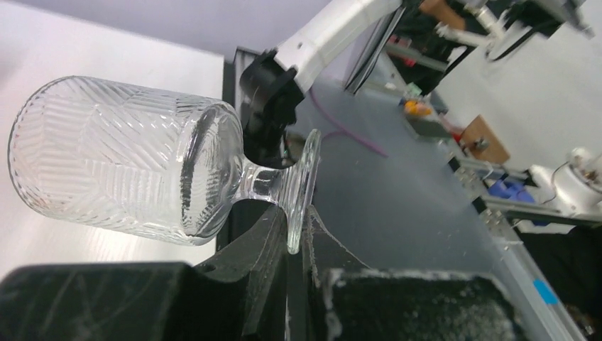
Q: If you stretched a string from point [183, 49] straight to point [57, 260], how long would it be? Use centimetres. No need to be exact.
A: ~49 centimetres
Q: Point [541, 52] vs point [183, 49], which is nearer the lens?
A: Point [183, 49] sits closer.
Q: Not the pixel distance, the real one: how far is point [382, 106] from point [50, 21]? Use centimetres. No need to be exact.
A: ~73 centimetres
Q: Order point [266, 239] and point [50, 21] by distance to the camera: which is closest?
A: Point [266, 239] sits closer.
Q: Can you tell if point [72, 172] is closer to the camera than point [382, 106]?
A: Yes.
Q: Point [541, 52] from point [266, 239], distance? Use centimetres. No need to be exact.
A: It comes to 276 centimetres.
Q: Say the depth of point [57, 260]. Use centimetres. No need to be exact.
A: About 31 centimetres.
